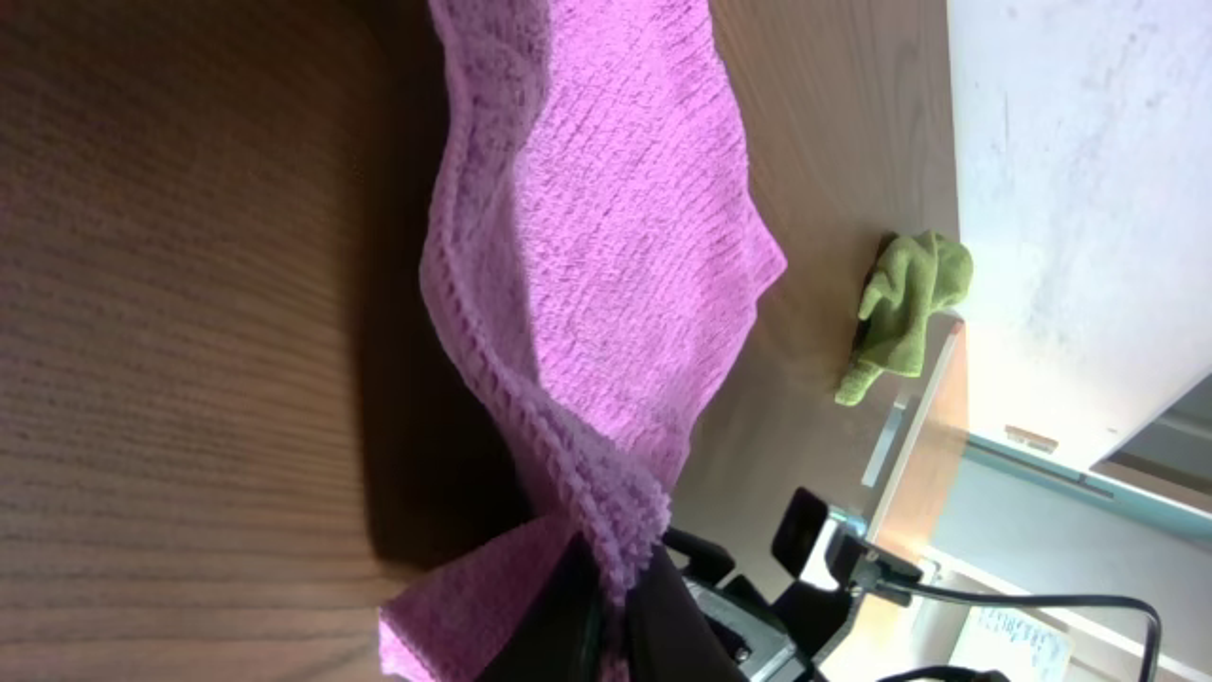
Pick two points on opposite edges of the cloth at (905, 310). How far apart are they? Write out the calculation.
Actual size: about 15.5 cm
Edge pixels: (872, 383), (941, 235)
Apparent size = sqrt((941 - 872)^2 + (383 - 235)^2) = 163 px
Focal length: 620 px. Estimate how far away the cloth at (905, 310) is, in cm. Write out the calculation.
Distance = focal length * actual size / apparent size = 620 * 15.5 / 163 = 59.0 cm
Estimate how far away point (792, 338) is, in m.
0.471
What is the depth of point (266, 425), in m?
0.167
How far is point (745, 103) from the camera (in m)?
0.307
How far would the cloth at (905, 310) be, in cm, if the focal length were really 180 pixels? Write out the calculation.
Distance = focal length * actual size / apparent size = 180 * 15.5 / 163 = 17.1 cm
